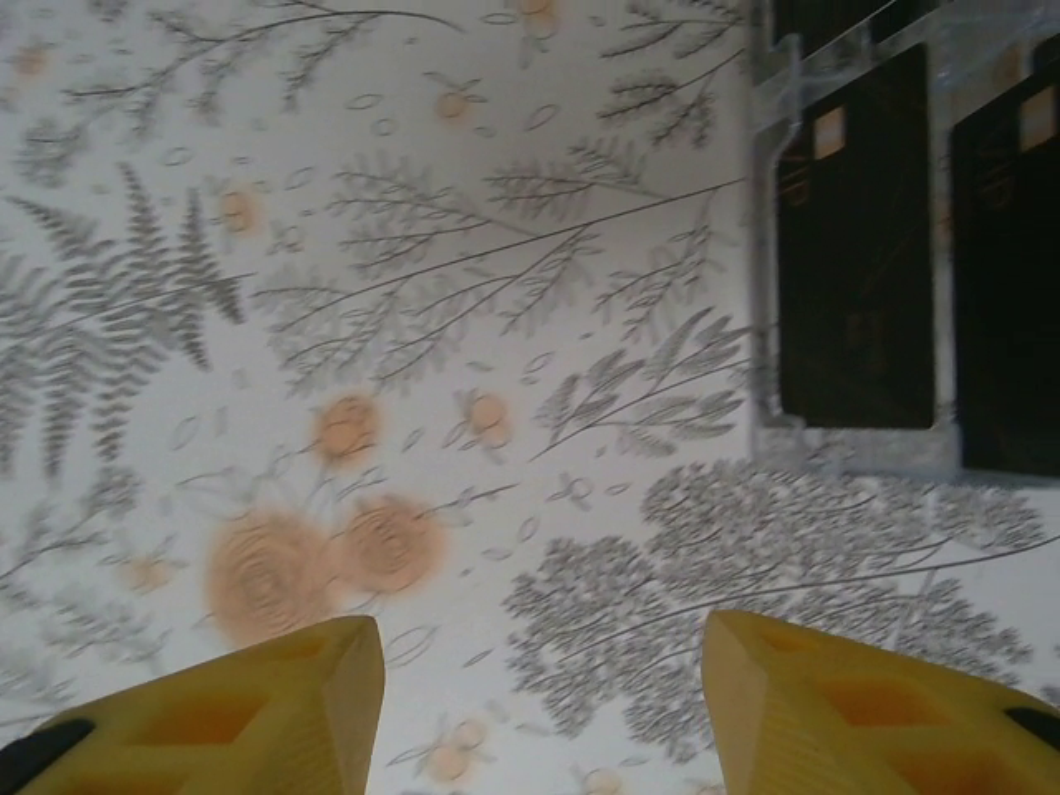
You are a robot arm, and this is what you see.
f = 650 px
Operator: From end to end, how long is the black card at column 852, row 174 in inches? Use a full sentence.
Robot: Based on the photo, the length of the black card at column 852, row 174 is estimated at 3.3 inches.
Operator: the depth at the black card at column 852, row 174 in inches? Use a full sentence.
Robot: The black card at column 852, row 174 is at a depth of 6.2 inches.
